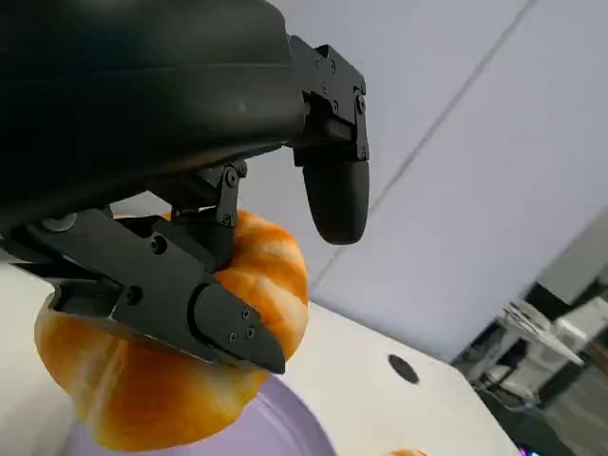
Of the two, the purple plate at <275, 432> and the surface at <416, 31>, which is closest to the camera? the purple plate at <275, 432>
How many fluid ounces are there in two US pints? There are 32 US fluid ounces in two US pints.
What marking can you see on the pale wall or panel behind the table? A thin, straight grey line runs diagonally across it.
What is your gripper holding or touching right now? My gripper's black fingers are on a rounded, orange-brown object that looks like a bread bun.
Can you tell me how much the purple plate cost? I can't tell what the plate cost from a photo.
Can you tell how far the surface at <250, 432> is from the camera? 289 mm
